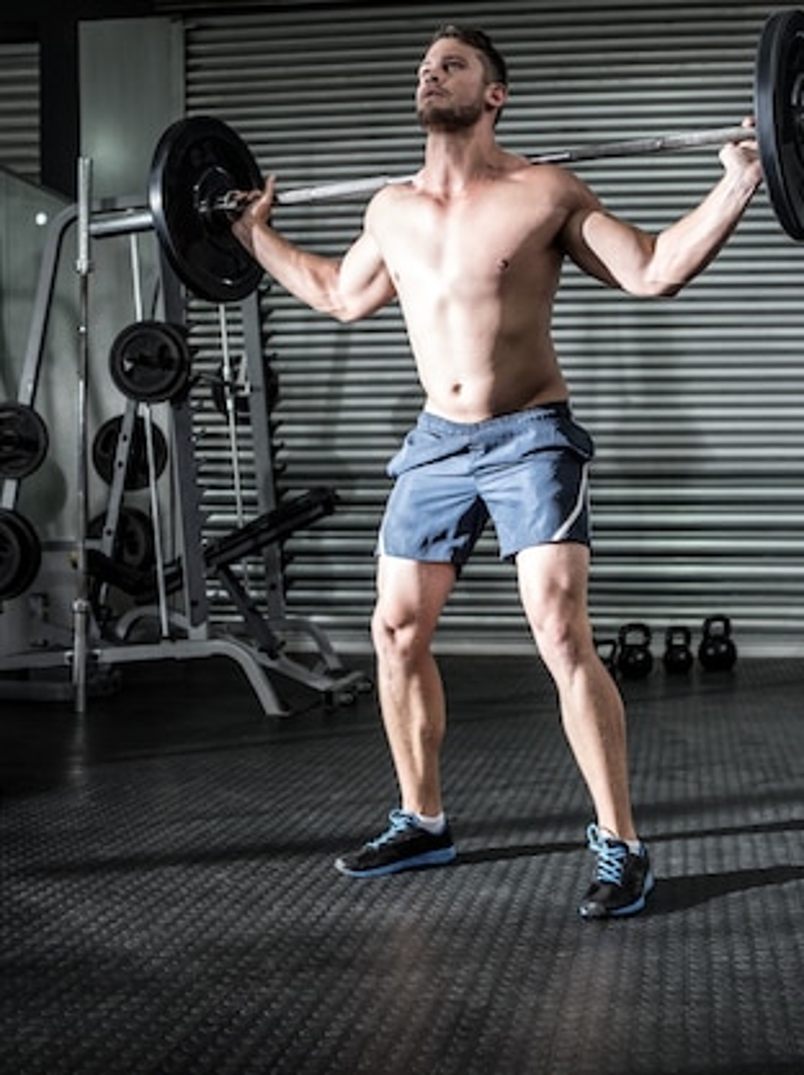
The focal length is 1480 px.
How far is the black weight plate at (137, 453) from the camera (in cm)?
524.6
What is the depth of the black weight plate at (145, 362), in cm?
432.8
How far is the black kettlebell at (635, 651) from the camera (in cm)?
501.2
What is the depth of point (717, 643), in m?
5.172
